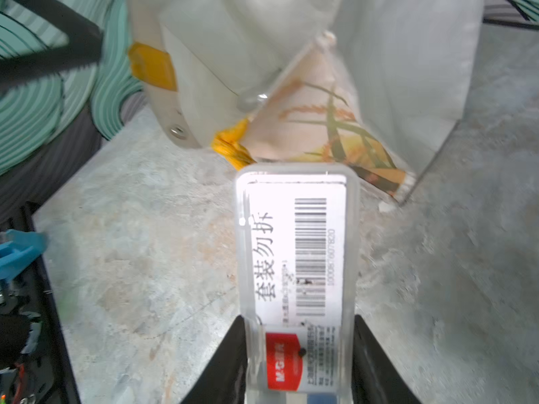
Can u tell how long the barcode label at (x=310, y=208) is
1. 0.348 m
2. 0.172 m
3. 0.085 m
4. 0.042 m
4
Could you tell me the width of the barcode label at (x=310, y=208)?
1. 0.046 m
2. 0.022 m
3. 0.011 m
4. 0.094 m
3
